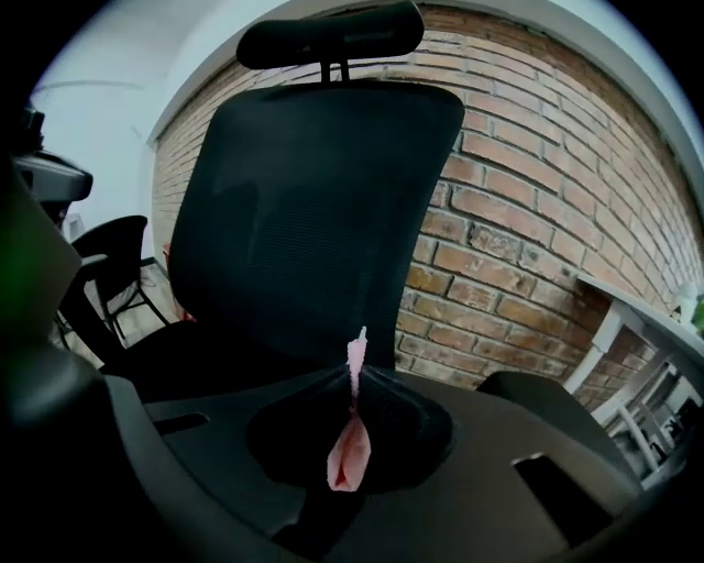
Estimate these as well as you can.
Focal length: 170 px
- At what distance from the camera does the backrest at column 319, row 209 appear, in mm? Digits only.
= 222
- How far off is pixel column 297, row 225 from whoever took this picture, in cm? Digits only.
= 22.8
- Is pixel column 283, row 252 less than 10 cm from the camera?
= Nope.
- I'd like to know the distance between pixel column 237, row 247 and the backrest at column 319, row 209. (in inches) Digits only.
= 6.1
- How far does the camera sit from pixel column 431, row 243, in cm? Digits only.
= 31.7
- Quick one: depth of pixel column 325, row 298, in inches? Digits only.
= 8.9
